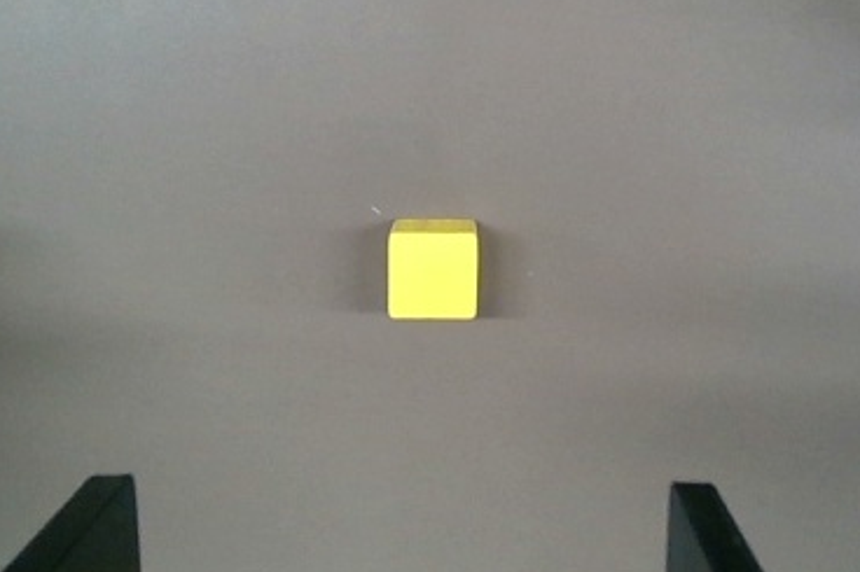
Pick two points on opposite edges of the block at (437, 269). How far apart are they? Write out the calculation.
True size ≈ 5.3 cm
Edge pixels: (386, 269), (482, 269)
Apparent size = 482 - 386 = 96 px
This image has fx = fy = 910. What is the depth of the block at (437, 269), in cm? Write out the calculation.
Distance from the camera = focal length * true size / apparent size = 910 * 5.3 / 96 = 50.2 cm
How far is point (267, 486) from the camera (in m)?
0.58
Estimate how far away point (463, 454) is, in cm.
57.2
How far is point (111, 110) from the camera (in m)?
0.55
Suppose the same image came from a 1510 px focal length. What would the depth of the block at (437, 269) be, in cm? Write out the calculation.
Distance from the camera = focal length * true size / apparent size = 1510 * 5.3 / 96 = 83.4 cm
